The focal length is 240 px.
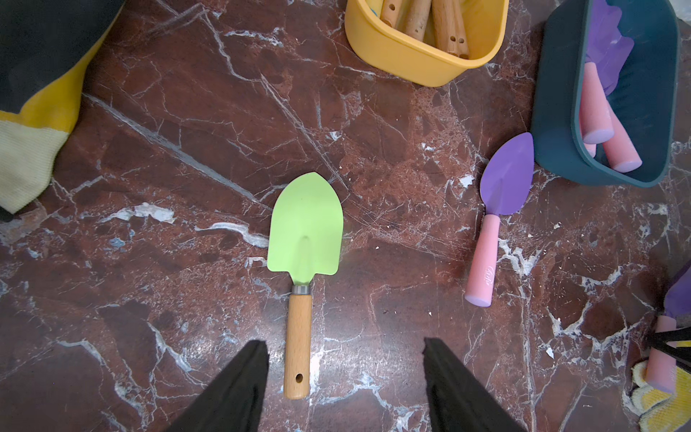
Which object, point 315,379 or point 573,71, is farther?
point 573,71

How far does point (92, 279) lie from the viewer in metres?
0.20

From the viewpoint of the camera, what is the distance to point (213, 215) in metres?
0.23

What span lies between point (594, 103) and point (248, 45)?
1.288 feet

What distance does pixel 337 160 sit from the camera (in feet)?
0.86

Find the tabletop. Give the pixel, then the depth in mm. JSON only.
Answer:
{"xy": [187, 130], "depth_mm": 227}

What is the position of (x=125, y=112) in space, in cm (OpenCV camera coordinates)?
(-19.4, -8.5, 21.4)

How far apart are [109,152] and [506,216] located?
0.43 meters

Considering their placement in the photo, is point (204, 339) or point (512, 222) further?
point (512, 222)

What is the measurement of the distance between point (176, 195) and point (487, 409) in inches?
10.10

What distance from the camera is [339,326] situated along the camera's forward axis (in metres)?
0.26

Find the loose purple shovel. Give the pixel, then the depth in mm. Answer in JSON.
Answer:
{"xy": [506, 179], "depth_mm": 312}

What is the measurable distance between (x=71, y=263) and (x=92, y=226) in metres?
0.03

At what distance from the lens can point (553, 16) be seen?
331 millimetres

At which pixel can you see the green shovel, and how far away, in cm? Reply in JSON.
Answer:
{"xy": [305, 231], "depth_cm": 24.6}

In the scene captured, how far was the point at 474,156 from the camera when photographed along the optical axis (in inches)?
12.11

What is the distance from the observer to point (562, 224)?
1.120ft

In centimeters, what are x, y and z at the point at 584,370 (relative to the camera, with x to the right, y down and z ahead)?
(33.8, 20.5, 33.9)

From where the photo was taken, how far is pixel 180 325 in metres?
0.22

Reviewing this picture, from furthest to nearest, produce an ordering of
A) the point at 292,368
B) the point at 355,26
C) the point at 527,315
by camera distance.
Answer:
the point at 527,315, the point at 355,26, the point at 292,368
